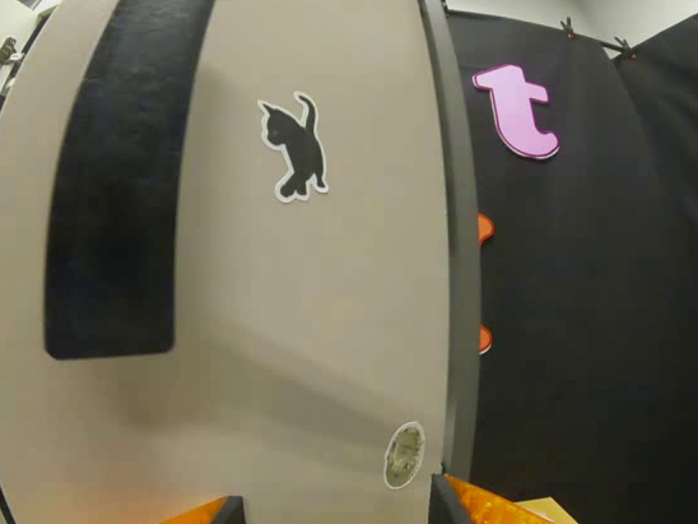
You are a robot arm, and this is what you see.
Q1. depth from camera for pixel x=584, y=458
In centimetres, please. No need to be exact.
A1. around 68 centimetres

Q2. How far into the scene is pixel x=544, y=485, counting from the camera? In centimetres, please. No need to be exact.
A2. around 68 centimetres

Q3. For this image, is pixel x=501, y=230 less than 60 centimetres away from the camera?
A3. no

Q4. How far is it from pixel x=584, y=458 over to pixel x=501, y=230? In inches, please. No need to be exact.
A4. around 23 inches

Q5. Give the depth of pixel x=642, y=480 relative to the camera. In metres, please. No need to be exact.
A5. around 0.65 metres

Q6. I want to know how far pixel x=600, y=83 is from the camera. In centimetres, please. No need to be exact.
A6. around 82 centimetres

